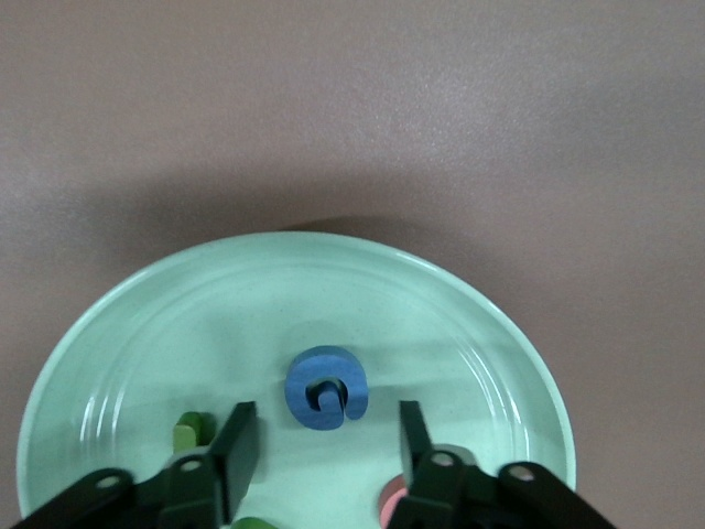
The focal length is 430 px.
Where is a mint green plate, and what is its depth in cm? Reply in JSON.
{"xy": [202, 333], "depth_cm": 16.1}
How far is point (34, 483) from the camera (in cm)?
15.1
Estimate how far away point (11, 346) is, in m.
0.167
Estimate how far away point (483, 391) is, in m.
0.164
